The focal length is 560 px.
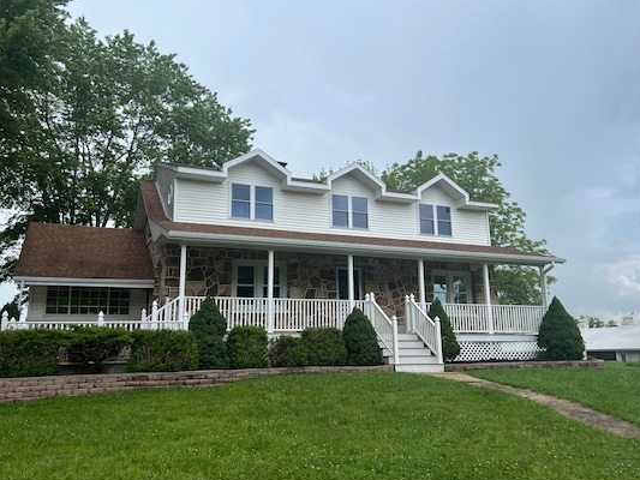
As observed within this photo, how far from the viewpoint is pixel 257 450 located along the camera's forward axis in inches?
272

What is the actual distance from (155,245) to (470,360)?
405 inches

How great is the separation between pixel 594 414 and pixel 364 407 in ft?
12.1

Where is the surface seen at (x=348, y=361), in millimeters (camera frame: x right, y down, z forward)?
(734, 3092, 14243)

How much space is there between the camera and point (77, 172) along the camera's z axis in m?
25.4

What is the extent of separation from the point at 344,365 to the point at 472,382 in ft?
11.0

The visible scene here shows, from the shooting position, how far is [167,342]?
1246 cm

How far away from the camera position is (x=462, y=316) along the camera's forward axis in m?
17.1

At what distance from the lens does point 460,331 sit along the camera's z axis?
1687 centimetres

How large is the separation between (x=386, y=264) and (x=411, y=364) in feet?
16.0

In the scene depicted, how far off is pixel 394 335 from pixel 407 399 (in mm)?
4736

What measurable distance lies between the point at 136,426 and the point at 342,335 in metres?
7.08

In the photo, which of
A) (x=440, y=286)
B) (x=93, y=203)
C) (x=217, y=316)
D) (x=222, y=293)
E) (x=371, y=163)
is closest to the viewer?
(x=217, y=316)

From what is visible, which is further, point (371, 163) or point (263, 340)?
point (371, 163)

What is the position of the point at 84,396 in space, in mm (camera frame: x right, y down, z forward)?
(-4511, 3003, 10823)

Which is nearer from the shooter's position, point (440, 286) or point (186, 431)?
point (186, 431)

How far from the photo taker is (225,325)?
44.7 feet

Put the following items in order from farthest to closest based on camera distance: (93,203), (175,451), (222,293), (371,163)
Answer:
(371,163), (93,203), (222,293), (175,451)

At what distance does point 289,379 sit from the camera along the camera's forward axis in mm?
12090

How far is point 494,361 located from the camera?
56.6ft

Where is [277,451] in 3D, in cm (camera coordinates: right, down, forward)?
(-51, 256, 680)

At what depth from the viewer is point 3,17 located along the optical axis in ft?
62.8

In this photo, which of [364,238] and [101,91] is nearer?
[364,238]
